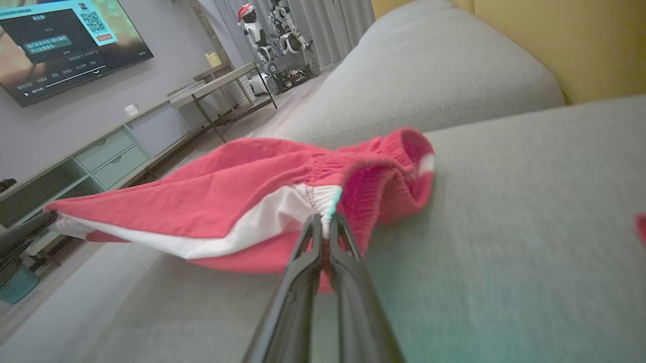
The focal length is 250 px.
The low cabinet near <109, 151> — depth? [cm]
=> 178.8
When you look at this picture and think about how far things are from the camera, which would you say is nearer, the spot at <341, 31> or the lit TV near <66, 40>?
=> lit TV near <66, 40>
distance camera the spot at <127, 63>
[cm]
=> 217.9
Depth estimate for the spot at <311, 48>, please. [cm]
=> 302.5
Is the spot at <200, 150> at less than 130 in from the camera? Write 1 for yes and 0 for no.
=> 1
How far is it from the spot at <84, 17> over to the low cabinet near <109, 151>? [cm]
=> 120.3
